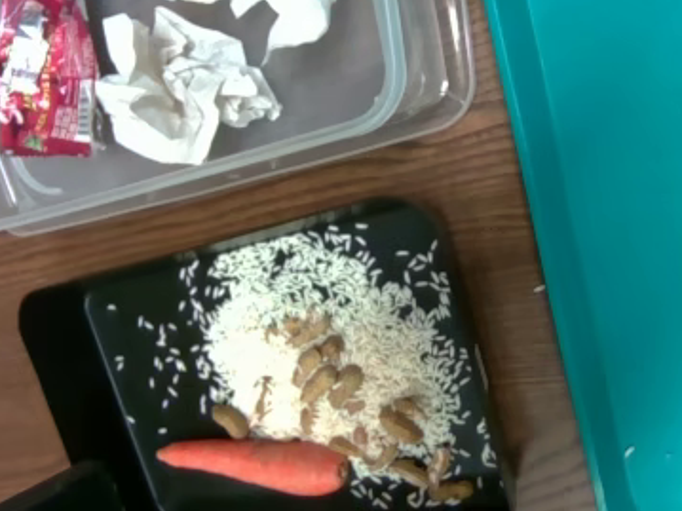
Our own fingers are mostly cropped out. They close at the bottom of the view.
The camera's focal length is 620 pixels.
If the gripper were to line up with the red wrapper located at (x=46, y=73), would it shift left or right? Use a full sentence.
With respect to the fingers, the red wrapper located at (x=46, y=73) is located on the left.
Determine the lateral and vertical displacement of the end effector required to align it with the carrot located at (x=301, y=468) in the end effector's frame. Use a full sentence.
To line the gripper up with the carrot located at (x=301, y=468) in its own frame, it should move 6.3 centimetres left and 17.6 centimetres down.
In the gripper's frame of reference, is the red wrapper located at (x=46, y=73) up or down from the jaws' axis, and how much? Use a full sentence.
The up/down offset of the red wrapper located at (x=46, y=73) from the tool axis, in gripper coordinates, is 2.6 centimetres up.
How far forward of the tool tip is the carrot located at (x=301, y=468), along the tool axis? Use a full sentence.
The forward distance from the fingertips along the gripper's pointing direction to the carrot located at (x=301, y=468) is 19.2 centimetres.
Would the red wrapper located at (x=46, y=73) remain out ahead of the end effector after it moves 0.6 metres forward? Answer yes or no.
No
